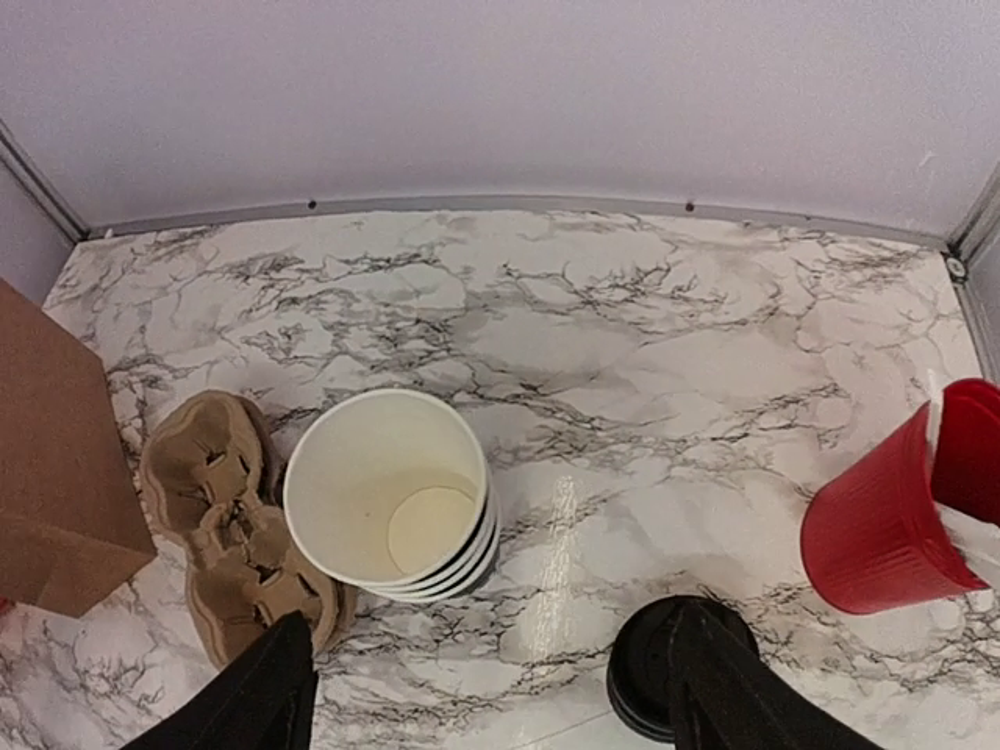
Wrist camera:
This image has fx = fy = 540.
(1) Which way should the gripper move sideways to get away from the red cup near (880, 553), left or right?
Solution: left
(2) Find the brown paper bag near (74, 535) in the image. Is the black lid to the right or left of it?
Solution: right
(3) Along the gripper's pointing axis, does a displacement of 6 cm leave the fingertips short of the plane level with the black lid?
Solution: yes
